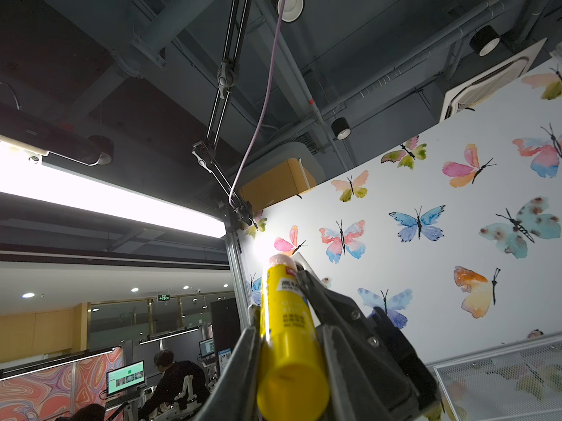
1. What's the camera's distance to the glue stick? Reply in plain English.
Measured from the camera, the glue stick is 2.8 inches away.
